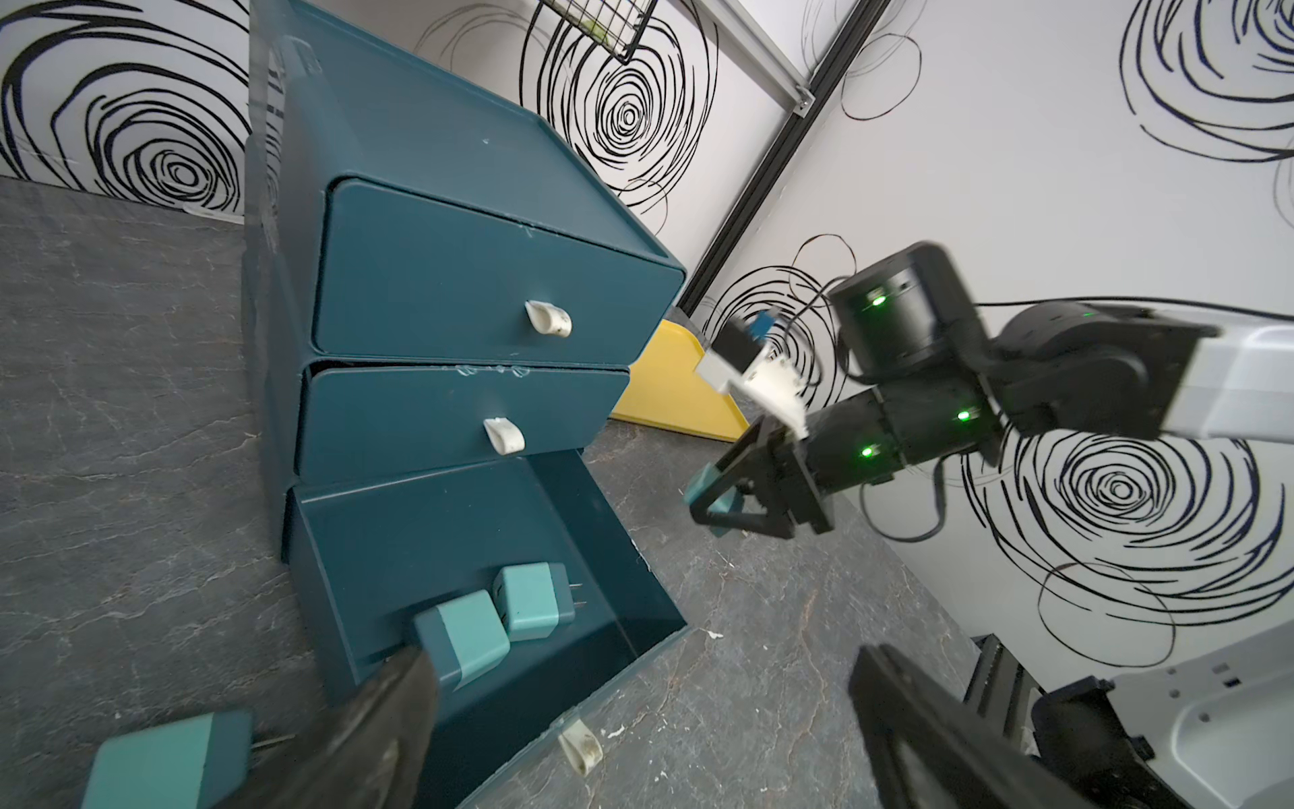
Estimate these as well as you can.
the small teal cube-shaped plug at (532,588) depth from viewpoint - 301 millimetres.
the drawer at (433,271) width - 69 millimetres.
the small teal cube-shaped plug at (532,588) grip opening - 49 millimetres.
